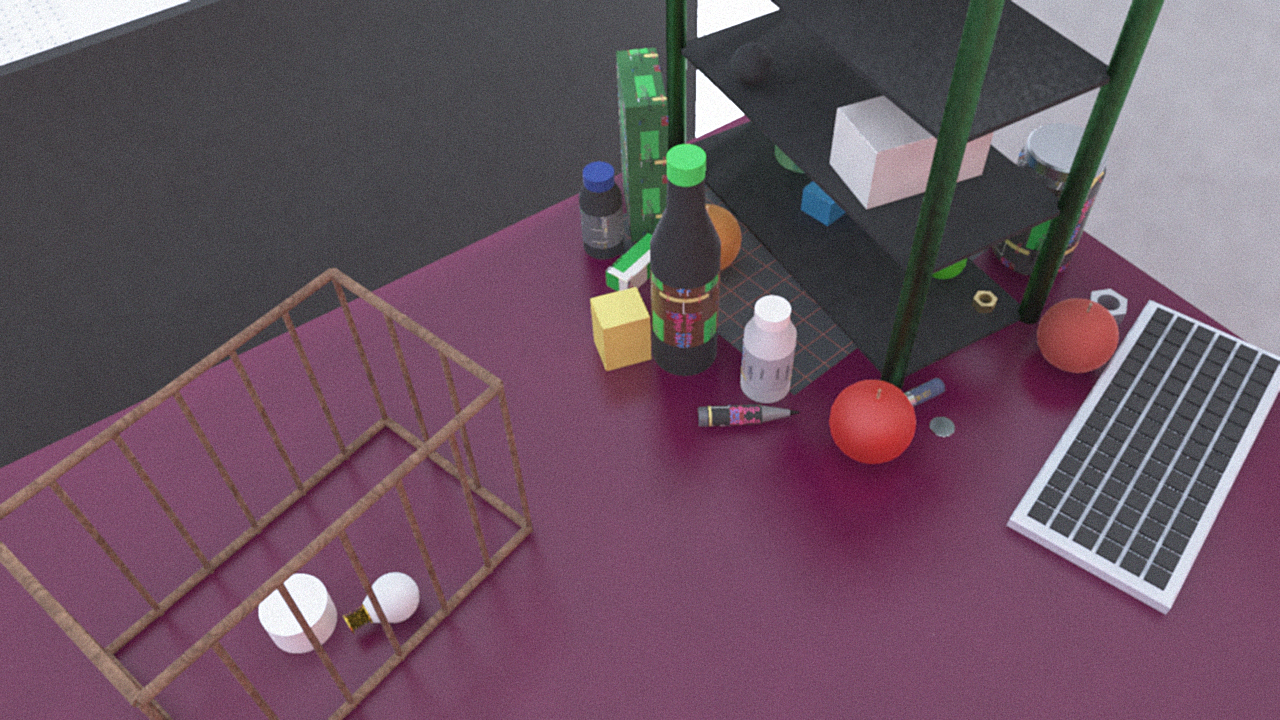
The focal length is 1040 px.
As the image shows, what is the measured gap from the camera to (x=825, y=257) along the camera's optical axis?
1.05 m

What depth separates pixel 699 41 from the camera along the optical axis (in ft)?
3.49

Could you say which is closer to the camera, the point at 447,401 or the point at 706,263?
the point at 706,263

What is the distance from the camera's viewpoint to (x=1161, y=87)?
126.6 centimetres

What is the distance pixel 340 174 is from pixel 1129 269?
91.6cm

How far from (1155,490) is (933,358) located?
0.21 meters

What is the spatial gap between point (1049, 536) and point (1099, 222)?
30.15 inches

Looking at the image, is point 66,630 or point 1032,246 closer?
point 66,630

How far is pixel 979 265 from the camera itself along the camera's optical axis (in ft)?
3.41

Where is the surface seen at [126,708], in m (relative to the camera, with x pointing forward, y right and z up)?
(0.771, -0.381, -0.258)

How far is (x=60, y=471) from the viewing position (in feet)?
2.21

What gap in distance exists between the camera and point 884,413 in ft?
2.78

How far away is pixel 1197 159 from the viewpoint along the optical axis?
1.27 m

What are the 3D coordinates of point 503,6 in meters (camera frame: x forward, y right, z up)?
(1.293, -0.170, 0.439)

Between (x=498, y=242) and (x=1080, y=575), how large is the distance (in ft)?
2.07

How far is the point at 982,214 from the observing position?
2.905 feet

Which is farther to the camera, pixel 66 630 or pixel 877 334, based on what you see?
pixel 877 334
